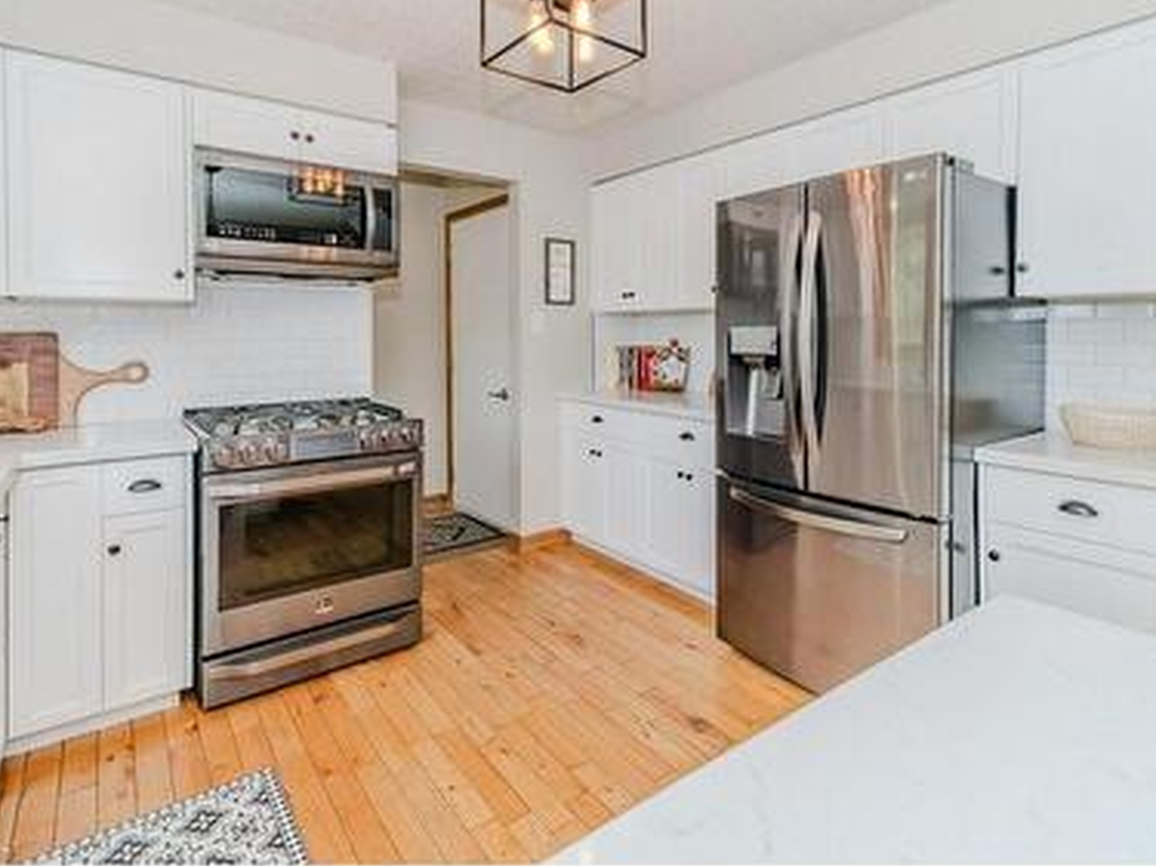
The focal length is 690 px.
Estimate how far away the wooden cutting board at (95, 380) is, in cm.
258.6
